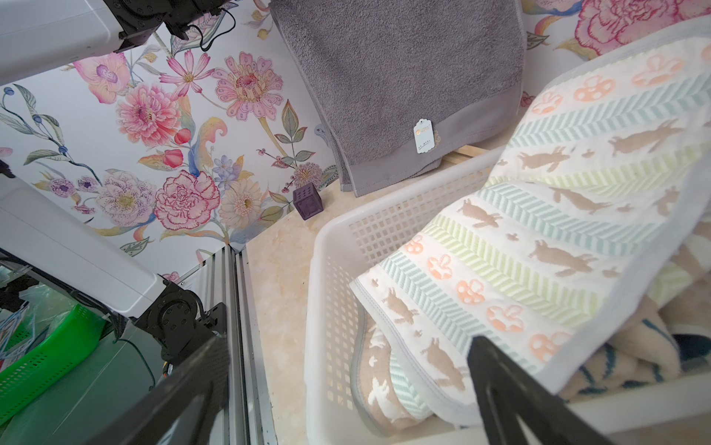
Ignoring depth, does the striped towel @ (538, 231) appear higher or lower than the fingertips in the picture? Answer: higher
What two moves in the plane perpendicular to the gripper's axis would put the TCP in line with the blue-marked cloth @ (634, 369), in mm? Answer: right 192 millimeters, down 74 millimeters
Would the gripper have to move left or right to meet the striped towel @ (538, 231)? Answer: right
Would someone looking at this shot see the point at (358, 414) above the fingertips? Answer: no
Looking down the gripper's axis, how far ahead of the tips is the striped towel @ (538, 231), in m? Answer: 0.135 meters
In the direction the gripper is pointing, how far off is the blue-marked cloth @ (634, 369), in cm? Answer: 4.4 centimeters
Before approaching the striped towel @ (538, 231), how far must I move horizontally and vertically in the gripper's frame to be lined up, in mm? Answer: right 173 millimeters, down 27 millimeters
